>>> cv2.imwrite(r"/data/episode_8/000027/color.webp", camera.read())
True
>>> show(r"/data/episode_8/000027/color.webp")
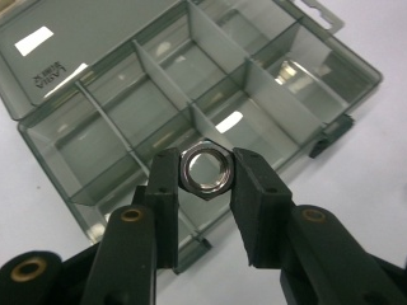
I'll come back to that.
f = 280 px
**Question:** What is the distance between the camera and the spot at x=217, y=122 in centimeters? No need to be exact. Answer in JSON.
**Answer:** {"result_cm": 21}

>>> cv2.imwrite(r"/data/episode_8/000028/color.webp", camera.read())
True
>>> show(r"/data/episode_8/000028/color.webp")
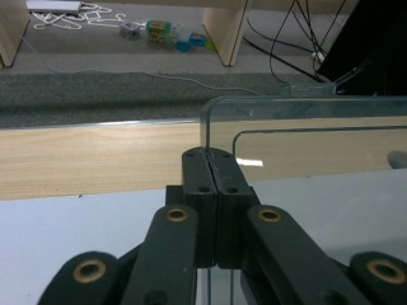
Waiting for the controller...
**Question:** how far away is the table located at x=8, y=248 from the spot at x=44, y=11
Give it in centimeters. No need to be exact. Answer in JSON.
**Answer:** {"result_cm": 204}

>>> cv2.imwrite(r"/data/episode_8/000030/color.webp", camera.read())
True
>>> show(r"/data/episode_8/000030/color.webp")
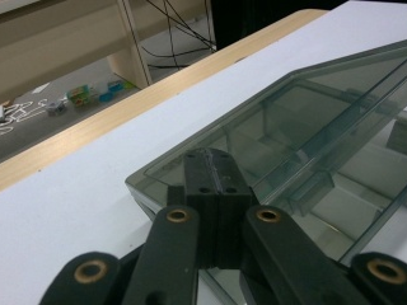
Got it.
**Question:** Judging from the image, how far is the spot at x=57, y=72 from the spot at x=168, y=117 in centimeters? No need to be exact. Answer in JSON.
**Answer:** {"result_cm": 134}

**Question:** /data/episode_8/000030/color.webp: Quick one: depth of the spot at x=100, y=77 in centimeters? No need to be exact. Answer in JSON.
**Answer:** {"result_cm": 211}

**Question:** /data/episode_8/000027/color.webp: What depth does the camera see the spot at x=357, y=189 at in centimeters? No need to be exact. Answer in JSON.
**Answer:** {"result_cm": 20}

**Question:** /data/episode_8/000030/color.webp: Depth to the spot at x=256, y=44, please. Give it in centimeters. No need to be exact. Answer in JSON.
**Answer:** {"result_cm": 52}

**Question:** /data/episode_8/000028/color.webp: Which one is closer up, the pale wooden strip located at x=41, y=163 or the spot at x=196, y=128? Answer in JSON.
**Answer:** {"result": "pale wooden strip located at x=41, y=163"}

